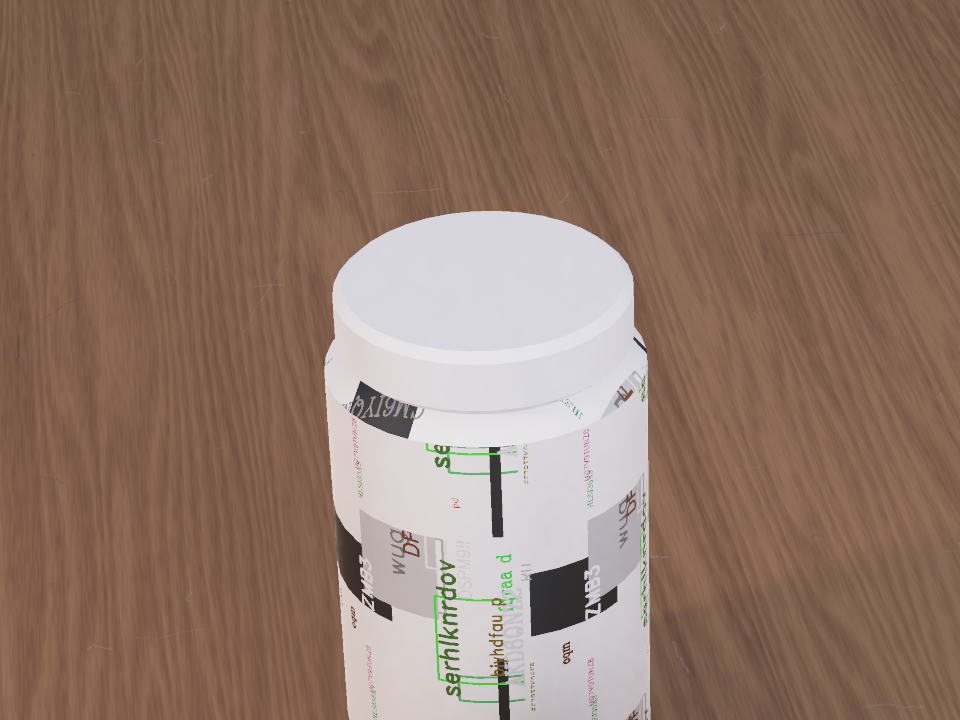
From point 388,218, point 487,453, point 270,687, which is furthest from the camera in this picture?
point 388,218

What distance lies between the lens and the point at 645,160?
98.9 centimetres

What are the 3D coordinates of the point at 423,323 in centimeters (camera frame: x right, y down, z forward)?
(-1.2, -0.7, 65.6)

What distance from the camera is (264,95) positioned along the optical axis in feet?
3.40

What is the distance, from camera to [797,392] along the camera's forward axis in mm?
870

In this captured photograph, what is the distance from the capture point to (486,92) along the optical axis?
40.69 inches

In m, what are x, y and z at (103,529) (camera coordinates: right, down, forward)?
(-0.097, 0.044, 0.825)

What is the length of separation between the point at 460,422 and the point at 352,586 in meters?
0.06

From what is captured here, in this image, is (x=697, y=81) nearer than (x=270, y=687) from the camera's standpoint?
No

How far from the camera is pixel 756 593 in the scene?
79.1 cm

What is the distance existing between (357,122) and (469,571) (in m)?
0.37

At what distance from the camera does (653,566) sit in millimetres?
802

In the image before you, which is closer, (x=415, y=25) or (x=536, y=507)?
(x=536, y=507)

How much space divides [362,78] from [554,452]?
0.41 m

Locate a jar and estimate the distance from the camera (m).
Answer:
(490, 473), 0.655 m

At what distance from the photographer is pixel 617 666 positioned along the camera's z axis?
69.6 centimetres

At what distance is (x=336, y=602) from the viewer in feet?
2.60
